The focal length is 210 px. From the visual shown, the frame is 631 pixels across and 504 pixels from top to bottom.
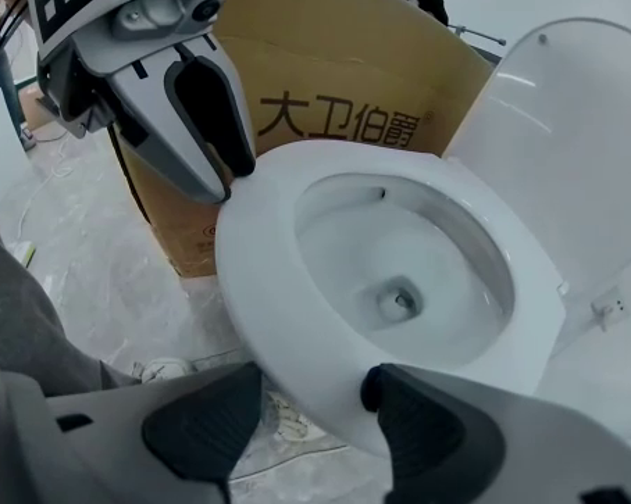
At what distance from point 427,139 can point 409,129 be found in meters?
0.07

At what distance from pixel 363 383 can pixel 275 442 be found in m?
0.42

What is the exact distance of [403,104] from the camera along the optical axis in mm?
360

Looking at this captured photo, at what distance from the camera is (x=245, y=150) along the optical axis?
15.3cm

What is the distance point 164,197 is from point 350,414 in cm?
43.9

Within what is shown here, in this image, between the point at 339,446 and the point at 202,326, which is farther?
the point at 202,326

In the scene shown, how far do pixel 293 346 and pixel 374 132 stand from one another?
440mm

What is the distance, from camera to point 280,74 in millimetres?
259

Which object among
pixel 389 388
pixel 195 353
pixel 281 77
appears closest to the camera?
pixel 389 388

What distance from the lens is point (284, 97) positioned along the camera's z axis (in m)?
0.29

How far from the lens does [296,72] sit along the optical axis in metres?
0.27

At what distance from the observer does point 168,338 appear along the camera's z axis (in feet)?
1.47

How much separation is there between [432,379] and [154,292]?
26.40 inches

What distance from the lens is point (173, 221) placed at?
1.280 ft

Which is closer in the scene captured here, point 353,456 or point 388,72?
point 388,72

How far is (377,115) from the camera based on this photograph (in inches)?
14.47

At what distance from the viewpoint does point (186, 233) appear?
428 millimetres

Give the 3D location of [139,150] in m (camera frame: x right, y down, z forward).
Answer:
(-0.094, -0.056, 0.089)

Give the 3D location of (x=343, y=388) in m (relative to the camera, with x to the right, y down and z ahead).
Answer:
(0.014, 0.066, 0.090)

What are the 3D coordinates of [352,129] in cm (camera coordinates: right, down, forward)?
(7.0, -23.7, 37.4)

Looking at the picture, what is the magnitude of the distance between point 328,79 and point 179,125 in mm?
299

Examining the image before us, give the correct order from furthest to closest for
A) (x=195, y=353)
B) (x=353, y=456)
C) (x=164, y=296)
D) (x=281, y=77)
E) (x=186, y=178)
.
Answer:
(x=164, y=296), (x=195, y=353), (x=353, y=456), (x=281, y=77), (x=186, y=178)

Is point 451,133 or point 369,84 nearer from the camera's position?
point 369,84
